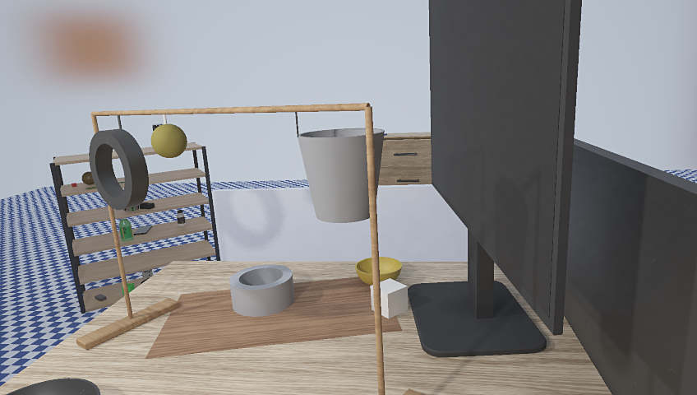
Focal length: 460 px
camera depth of the point at (524,308): 734 millimetres
more distant of the bowl at (385,267) / the ball at (168,141): The bowl
camera-to-monitor at (501,169) distance: 500 millimetres
